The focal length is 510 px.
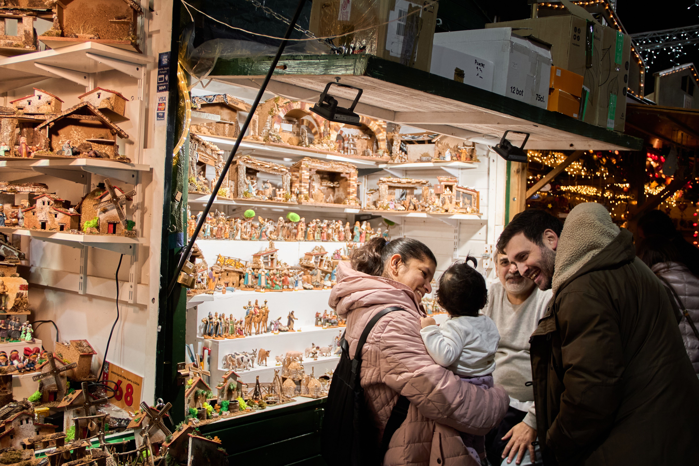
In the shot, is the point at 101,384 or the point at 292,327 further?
the point at 292,327

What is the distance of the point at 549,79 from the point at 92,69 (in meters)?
2.70

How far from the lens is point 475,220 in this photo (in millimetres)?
5133

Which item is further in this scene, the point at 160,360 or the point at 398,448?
the point at 160,360

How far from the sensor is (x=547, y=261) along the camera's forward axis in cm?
193

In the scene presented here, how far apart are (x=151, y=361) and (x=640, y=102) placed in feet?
16.2

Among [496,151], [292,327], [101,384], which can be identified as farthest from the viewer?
[292,327]

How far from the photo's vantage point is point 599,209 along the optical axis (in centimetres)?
171

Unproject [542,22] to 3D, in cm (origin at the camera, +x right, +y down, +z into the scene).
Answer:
(134, -146, 351)

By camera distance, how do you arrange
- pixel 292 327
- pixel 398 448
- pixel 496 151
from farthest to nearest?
pixel 292 327 > pixel 496 151 > pixel 398 448

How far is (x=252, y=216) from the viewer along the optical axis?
4355mm

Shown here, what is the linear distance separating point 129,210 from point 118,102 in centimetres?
54

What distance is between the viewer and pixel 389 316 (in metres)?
1.85

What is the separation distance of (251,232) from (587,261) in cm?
304

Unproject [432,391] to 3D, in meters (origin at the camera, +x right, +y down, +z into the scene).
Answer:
(0.29, 0.55, 1.76)

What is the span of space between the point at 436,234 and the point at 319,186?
4.79 ft

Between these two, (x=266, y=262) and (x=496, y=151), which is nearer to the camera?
(x=496, y=151)

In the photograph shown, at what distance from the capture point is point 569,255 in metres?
1.70

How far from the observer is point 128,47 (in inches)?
93.8

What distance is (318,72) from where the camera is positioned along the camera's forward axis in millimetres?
2168

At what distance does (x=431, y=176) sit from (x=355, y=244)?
1.22 meters

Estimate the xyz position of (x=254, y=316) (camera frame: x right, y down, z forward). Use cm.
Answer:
(-72, 64, 384)

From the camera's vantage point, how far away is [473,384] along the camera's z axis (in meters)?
1.92
